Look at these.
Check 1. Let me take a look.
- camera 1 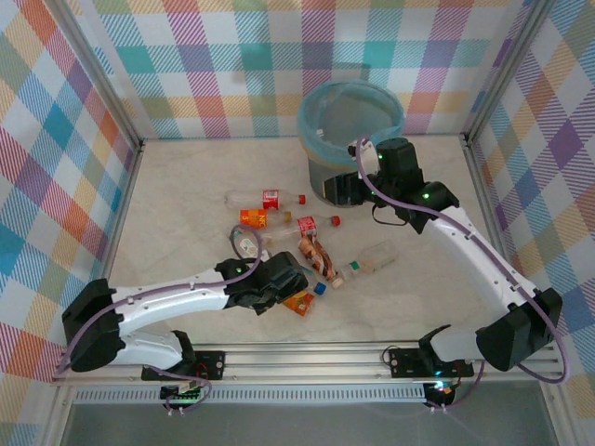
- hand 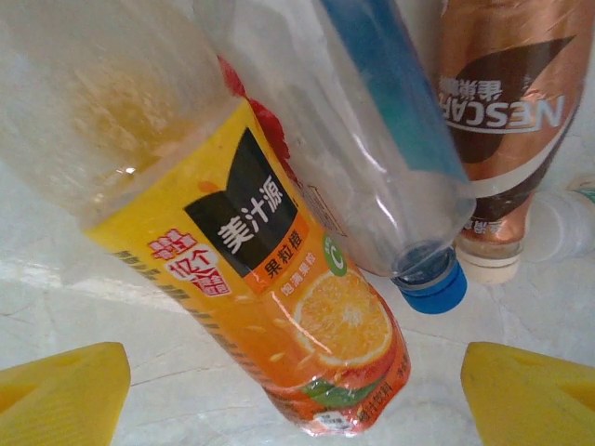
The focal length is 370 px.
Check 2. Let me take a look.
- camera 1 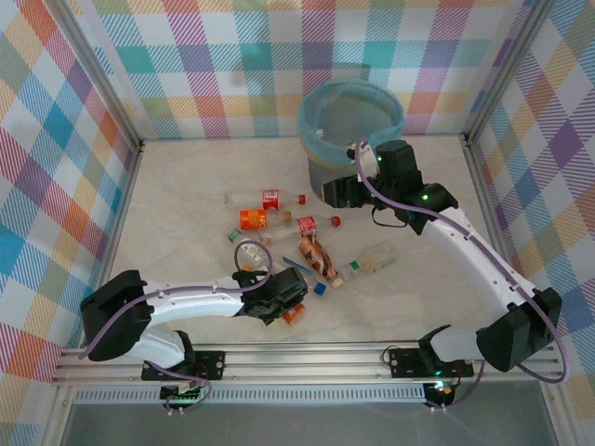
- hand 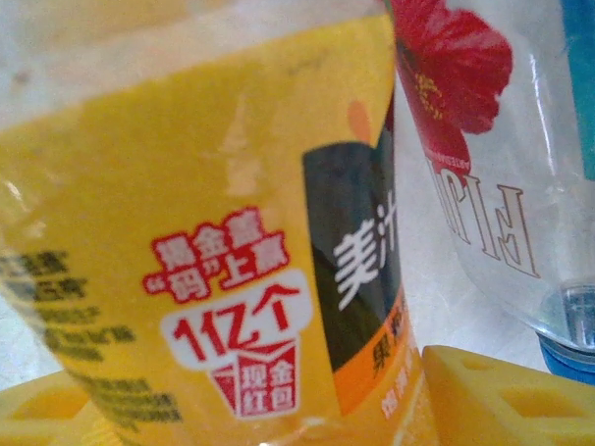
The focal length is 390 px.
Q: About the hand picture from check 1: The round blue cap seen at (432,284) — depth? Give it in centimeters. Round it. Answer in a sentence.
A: Measured from the camera, the round blue cap seen at (432,284) is 16 cm away.
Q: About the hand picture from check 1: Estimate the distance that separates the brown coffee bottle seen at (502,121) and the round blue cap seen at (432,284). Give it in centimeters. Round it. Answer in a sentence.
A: distance from the brown coffee bottle seen at (502,121) to the round blue cap seen at (432,284) is roughly 7 cm
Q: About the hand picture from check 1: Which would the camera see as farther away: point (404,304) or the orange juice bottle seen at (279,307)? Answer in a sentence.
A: Between point (404,304) and the orange juice bottle seen at (279,307), the more distant from the lens is point (404,304).
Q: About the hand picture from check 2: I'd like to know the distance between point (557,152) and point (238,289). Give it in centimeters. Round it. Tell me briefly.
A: The straight-line distance between point (557,152) and point (238,289) is 12 cm.
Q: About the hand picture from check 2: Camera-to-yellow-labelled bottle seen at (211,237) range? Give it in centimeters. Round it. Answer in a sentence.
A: The yellow-labelled bottle seen at (211,237) is at a depth of 5 cm.
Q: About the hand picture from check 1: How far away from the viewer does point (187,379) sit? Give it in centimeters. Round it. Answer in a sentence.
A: From where the picture was taken, point (187,379) is about 17 cm away.
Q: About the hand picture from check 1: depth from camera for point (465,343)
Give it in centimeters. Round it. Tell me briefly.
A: The z-distance from the camera to point (465,343) is 24 cm.
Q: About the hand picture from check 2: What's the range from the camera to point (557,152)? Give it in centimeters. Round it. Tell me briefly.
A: Point (557,152) lies at roughly 12 cm from the camera.
